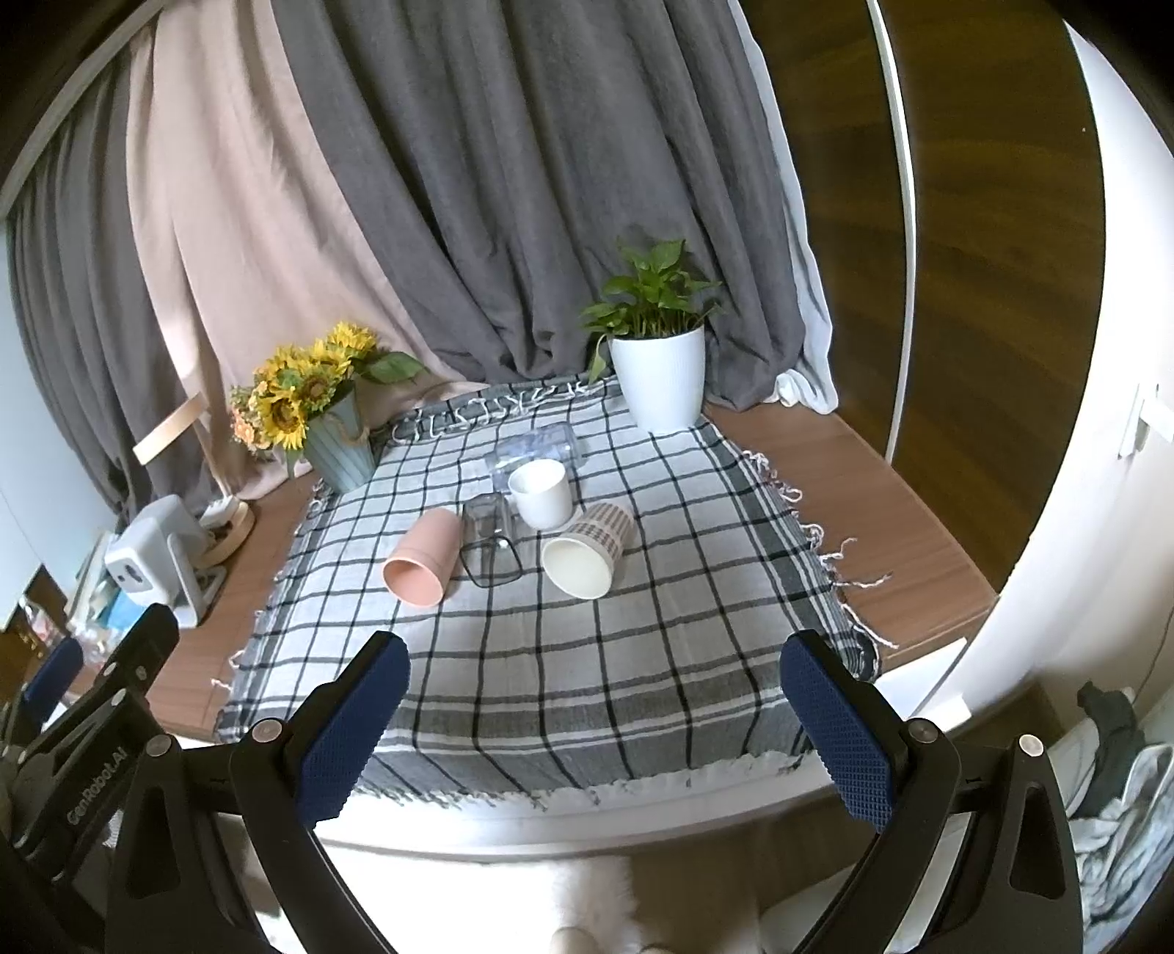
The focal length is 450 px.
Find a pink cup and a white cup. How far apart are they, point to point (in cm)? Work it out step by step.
Pink cup: pixel (417, 571), depth ≈ 47.2 cm
White cup: pixel (540, 485), depth ≈ 52.2 cm
Gap in the image plane ≈ 16.4 cm
Depth gap = 52.2 - 47.2 = 5.0 cm
Straight-line distance = sqrt(gap in the image plane^2 + depth gap^2) = sqrt(16.4^2 + 5.0^2) = 17.1 cm
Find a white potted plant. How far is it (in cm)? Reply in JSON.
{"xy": [654, 332], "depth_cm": 59.9}
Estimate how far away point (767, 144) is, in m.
0.452
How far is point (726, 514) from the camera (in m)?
0.500
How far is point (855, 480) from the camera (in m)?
0.509
